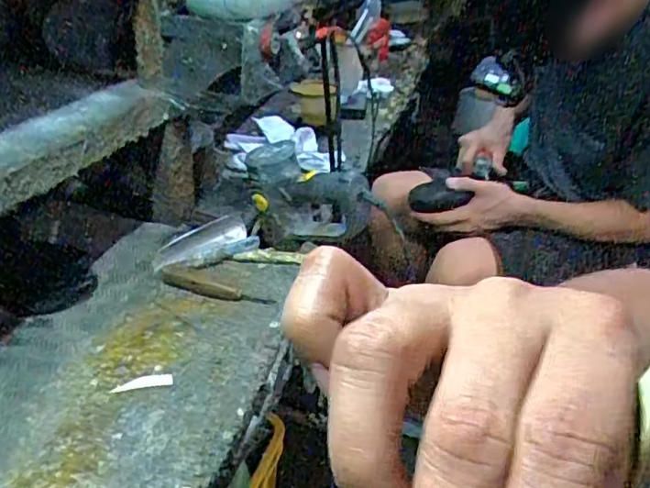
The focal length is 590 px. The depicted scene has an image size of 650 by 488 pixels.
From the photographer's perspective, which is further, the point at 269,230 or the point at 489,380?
the point at 269,230

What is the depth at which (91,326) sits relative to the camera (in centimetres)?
63.8

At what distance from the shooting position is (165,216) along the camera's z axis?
0.84m

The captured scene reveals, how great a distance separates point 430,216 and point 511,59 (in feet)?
0.85

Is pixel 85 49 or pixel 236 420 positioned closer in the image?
pixel 236 420

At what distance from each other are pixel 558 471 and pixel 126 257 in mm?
706

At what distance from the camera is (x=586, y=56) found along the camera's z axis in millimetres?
760

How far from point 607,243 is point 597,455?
2.984 ft

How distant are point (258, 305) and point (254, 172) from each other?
208 millimetres

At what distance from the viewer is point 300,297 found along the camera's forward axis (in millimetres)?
165

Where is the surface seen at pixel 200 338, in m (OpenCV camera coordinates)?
(-0.134, 0.102, 0.629)

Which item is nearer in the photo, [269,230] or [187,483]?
[187,483]

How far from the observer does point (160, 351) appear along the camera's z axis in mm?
606

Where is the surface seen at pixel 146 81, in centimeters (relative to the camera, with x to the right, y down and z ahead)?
(-22.7, -20.7, 74.5)

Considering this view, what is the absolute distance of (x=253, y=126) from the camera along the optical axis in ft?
3.57

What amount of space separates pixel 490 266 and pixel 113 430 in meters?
0.65

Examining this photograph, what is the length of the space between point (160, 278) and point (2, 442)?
257mm

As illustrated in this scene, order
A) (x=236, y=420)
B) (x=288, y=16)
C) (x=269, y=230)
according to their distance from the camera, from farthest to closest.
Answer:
(x=269, y=230) > (x=288, y=16) > (x=236, y=420)

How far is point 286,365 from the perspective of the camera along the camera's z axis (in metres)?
0.63

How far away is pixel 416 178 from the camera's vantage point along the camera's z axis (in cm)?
113.0

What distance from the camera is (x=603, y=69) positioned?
2.637 feet

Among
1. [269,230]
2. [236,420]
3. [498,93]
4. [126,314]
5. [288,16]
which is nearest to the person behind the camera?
[236,420]

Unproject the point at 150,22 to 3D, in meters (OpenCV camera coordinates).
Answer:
(-0.211, -0.268, 0.711)
